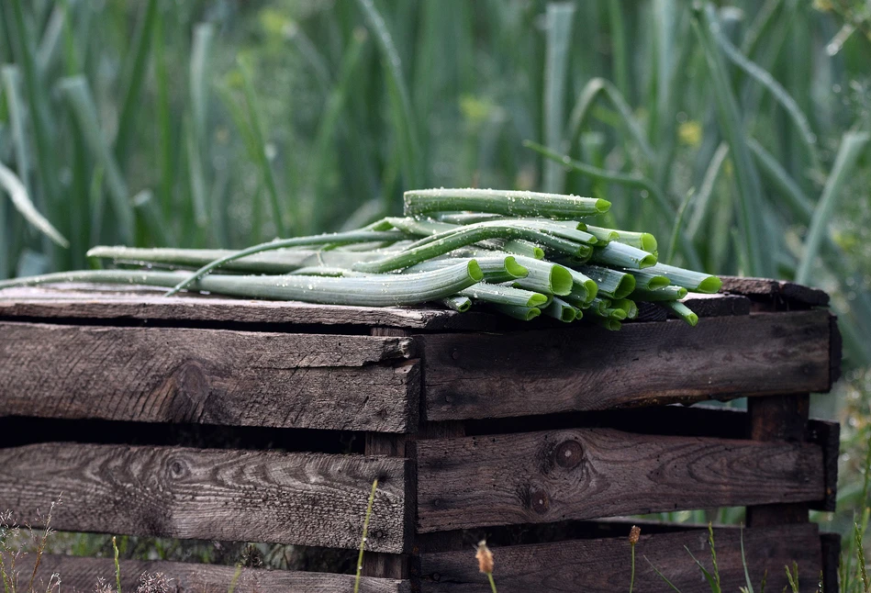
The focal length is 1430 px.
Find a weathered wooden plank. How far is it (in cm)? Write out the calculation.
Pixel: (623, 365)
Opposite edges: (425, 379), (827, 349)
Span in pixels = √((827 - 425)² + (379 - 349)²) = 403 px
Actual span ≈ 35.1 cm
Depth = focal length · actual span / span in pixels = 1430 · 35.1 / 403 = 124.5 cm
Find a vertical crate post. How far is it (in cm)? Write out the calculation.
Pixel: (784, 430)
Opposite edges: (776, 524), (780, 396)
Span in pixels = √((780 - 776)² + (524 - 396)²) = 128 px
Actual span ≈ 12.0 cm
Depth = focal length · actual span / span in pixels = 1430 · 12.0 / 128 = 134.1 cm
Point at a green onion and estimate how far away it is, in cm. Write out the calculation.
Pixel: (236, 265)
Opposite edges: (87, 254), (379, 257)
Span in pixels = √((379 - 87)² + (257 - 254)²) = 292 px
Actual span ≈ 27.8 cm
Depth = focal length · actual span / span in pixels = 1430 · 27.8 / 292 = 136.1 cm
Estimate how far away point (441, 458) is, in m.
1.17
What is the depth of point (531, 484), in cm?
120.2
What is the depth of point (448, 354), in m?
1.17
